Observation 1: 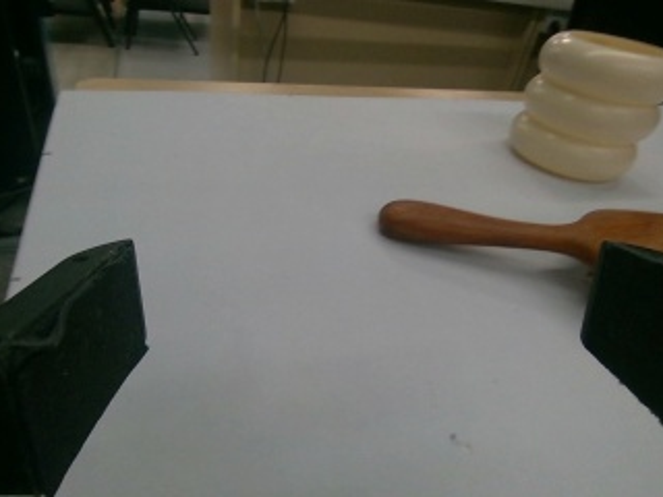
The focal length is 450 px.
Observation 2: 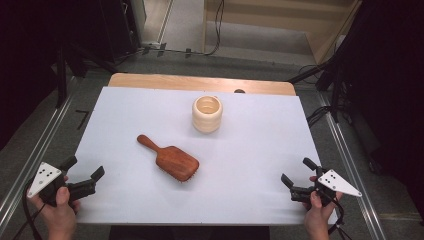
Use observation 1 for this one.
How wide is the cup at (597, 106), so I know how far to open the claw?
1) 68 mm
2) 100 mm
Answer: 2
